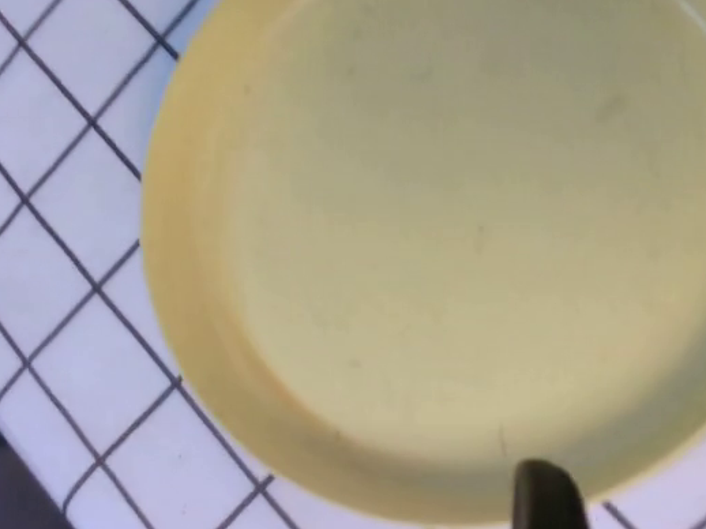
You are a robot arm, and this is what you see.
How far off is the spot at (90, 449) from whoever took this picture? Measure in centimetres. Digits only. 34.8
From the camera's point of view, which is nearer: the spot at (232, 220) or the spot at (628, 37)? spot at (628, 37)
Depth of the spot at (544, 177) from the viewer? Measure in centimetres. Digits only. 27.5
